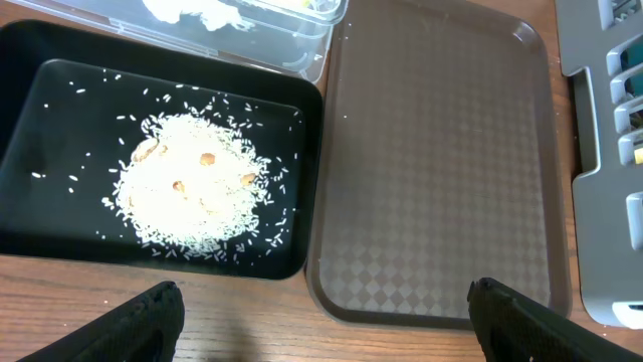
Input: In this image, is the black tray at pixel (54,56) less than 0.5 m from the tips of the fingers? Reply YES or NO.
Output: YES
